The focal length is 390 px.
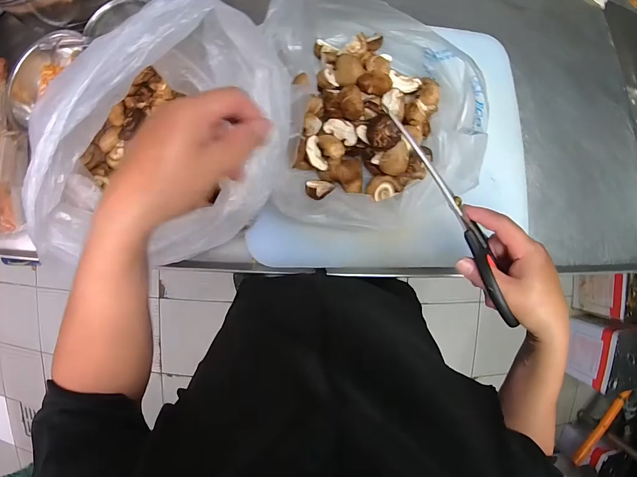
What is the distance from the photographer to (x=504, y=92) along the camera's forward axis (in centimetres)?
49.3

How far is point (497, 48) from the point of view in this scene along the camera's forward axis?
495 millimetres

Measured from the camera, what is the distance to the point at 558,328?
31.1 centimetres

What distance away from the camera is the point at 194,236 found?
38.0cm

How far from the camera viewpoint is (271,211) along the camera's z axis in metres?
0.43

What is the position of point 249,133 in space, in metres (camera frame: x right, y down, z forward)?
(-0.047, -0.073, 0.257)

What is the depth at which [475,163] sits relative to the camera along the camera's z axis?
1.309ft

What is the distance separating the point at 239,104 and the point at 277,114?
9.6 cm

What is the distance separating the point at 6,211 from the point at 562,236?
86.8cm

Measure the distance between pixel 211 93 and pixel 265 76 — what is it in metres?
0.12

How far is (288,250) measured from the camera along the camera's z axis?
0.46 meters

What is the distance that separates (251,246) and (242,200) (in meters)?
0.10

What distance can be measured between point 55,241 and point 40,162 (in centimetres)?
11.6

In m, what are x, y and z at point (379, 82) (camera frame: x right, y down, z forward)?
(0.076, -0.178, 0.416)

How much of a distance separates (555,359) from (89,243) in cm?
42.5

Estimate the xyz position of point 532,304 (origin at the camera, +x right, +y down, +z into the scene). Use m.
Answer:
(0.201, 0.061, 0.313)

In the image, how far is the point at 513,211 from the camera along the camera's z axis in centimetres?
50.1

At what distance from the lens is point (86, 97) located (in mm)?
258
